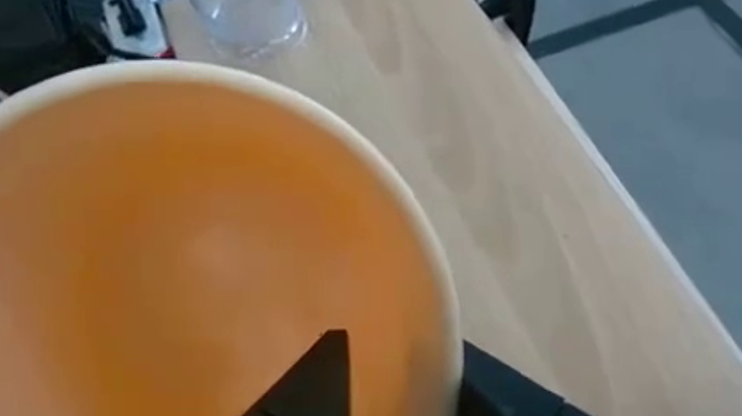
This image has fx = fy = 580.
Starting from the current fingertip position, how should the arm move in the gripper frame to reach the smooth orange mug at [139, 277]? Answer in a sentence. To touch the smooth orange mug at [139, 277], the robot must shift its gripper 58 millimeters to the left, 5 millimeters up and 25 millimeters forward.
